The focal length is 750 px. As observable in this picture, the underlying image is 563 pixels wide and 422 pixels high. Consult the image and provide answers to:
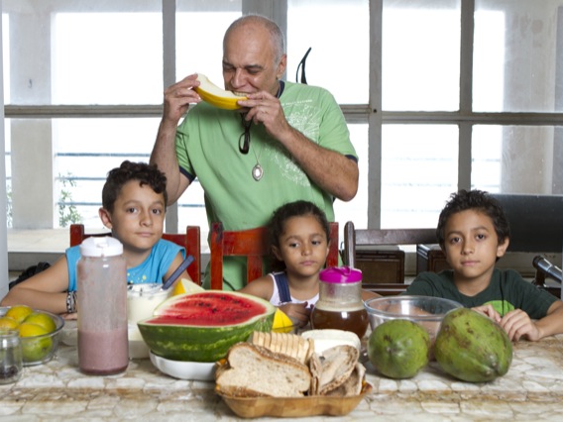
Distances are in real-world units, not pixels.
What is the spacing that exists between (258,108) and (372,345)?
46.7 inches

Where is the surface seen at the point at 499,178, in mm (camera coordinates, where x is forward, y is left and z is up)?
(6516, -1893, 280)

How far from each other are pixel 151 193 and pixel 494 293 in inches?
44.7

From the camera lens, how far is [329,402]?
1278mm

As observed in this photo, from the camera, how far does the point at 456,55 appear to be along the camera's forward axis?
6.39m

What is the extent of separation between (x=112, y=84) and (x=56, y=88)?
49 centimetres

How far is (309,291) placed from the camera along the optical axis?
2618mm

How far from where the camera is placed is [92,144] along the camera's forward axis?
6611mm

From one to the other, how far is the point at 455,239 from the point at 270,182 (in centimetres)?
73

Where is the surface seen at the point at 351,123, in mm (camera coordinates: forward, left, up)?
(6410, -596, 748)

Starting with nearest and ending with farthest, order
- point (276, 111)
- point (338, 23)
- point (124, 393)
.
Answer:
point (124, 393), point (276, 111), point (338, 23)

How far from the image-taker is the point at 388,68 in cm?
642

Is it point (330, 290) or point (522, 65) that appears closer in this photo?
point (330, 290)

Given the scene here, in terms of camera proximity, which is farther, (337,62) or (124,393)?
(337,62)

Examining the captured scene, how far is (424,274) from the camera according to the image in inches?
95.0

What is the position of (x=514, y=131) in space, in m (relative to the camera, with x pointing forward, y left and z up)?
(6.44, -2.01, 0.69)

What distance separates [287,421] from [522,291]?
1.28 meters

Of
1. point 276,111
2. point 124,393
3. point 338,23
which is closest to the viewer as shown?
point 124,393

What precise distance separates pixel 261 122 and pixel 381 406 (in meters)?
1.50

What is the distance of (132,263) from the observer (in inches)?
96.3

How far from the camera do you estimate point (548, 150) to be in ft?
21.2

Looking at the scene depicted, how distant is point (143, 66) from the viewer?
6.45 metres

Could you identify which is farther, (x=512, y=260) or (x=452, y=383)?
(x=512, y=260)
